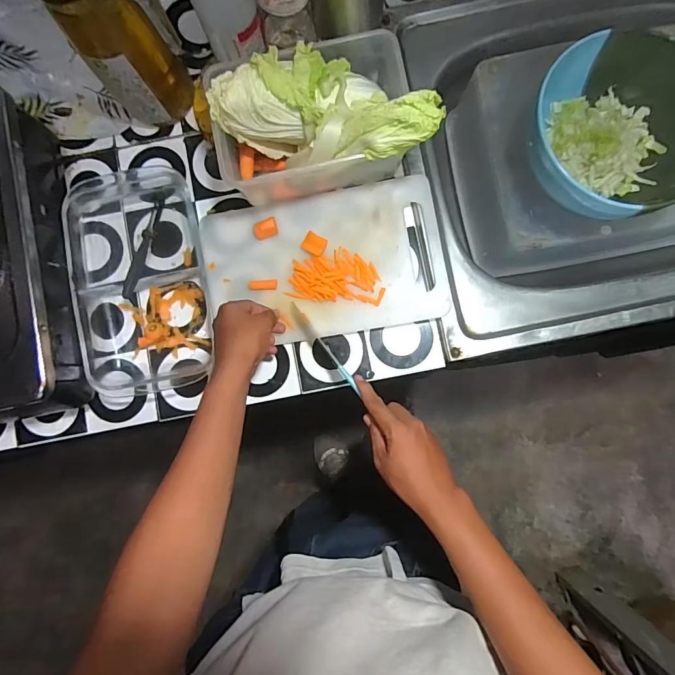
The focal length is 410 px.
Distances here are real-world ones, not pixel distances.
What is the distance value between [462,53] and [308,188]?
0.296 metres

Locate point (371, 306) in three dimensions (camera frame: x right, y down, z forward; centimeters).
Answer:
(4.6, -4.2, 54.6)

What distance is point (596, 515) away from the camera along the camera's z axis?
1.254 metres

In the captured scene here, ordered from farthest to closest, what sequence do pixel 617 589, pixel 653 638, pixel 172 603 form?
pixel 617 589, pixel 653 638, pixel 172 603

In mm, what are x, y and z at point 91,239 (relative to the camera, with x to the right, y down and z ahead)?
(-338, -134, 559)

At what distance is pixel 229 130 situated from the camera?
48.4cm

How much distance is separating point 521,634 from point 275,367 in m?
0.387

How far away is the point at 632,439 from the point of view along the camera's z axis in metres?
1.293

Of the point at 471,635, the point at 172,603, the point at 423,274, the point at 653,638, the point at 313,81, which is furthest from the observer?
the point at 653,638

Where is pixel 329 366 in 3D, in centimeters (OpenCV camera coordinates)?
(-1.0, 3.9, 55.1)

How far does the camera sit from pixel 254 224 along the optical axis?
1.830 feet

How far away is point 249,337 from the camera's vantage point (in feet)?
1.476

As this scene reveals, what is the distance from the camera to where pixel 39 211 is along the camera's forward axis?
1.632ft

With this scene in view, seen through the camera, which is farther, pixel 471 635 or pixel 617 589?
pixel 617 589

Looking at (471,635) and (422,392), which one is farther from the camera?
(422,392)

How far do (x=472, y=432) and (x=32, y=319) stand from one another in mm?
1186

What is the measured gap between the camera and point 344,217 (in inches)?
21.77

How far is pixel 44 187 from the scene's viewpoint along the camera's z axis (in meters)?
0.522

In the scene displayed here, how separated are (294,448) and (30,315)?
941mm

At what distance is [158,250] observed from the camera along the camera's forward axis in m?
0.562

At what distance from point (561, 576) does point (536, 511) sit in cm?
18.2

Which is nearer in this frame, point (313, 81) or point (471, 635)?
point (471, 635)

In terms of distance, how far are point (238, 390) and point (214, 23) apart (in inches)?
16.52
